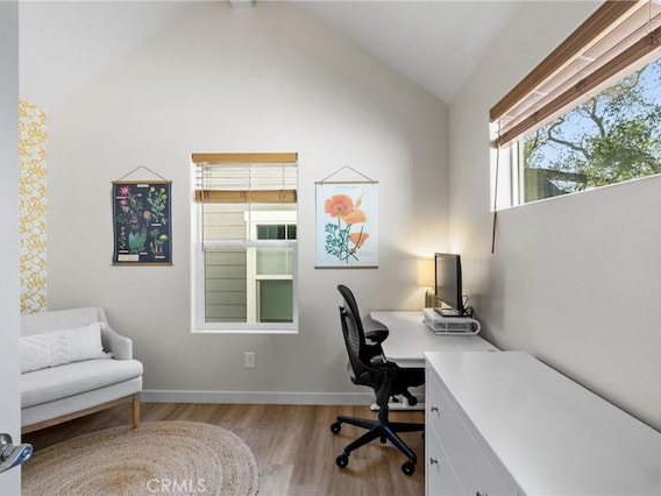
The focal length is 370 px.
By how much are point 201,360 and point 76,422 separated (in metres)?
0.94

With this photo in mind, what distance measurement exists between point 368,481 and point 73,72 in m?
3.63

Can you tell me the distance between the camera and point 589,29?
1.24 meters

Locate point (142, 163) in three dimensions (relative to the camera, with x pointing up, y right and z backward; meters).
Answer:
(0.71, -1.57, -3.12)

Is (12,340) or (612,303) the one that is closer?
(12,340)

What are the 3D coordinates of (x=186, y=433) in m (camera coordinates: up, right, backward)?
(-1.28, -0.99, -2.55)

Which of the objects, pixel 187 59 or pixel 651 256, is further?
pixel 187 59

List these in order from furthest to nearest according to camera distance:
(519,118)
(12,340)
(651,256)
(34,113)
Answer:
(34,113)
(519,118)
(651,256)
(12,340)

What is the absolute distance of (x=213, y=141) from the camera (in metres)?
3.09

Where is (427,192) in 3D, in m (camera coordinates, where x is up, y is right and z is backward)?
(0.46, 0.81, -3.03)

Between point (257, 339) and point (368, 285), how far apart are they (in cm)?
103

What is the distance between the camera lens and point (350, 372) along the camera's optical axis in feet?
7.62

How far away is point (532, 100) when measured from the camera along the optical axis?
1.72 meters

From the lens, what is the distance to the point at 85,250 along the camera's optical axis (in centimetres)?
315

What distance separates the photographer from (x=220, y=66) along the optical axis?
3.09 metres

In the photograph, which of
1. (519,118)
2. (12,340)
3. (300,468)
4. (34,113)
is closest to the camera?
(12,340)

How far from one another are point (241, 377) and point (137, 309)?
41.1 inches

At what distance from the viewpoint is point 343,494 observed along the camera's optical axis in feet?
6.29

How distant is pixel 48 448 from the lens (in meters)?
2.38

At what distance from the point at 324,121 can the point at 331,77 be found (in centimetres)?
37

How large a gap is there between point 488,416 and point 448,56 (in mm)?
2276

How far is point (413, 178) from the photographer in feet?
9.95

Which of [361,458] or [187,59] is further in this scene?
[187,59]
